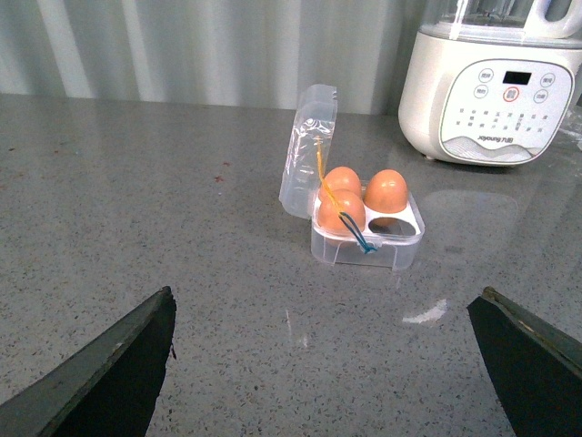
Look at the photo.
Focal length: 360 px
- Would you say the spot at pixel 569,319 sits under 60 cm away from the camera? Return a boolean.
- True
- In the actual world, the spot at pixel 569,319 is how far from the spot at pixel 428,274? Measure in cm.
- 10.8 cm
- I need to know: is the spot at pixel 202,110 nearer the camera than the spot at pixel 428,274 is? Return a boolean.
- False
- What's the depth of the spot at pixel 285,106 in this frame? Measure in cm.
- 74.9 cm
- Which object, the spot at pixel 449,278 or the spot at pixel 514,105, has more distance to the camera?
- The spot at pixel 514,105
